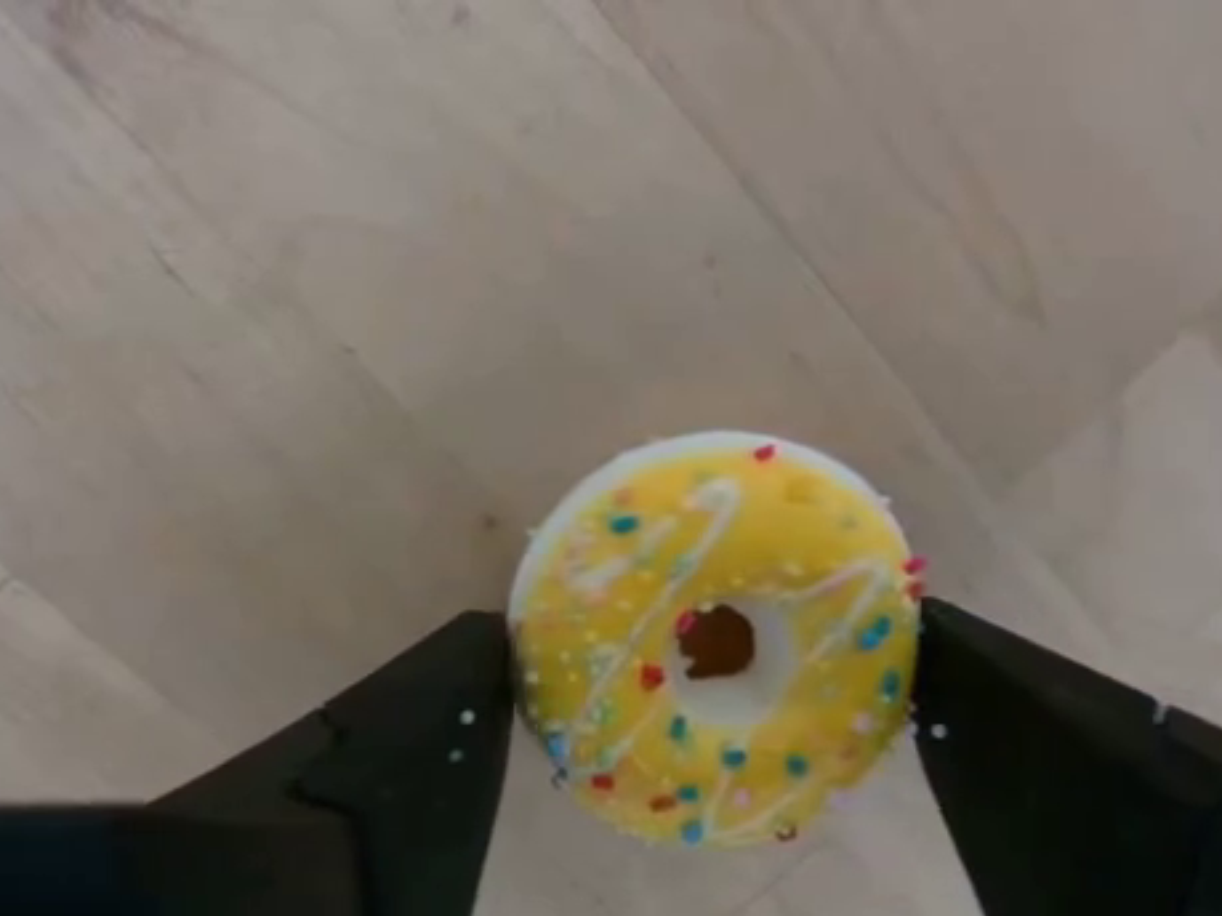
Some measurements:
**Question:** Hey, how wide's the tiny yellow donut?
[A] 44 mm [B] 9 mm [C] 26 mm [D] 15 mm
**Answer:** [A] 44 mm

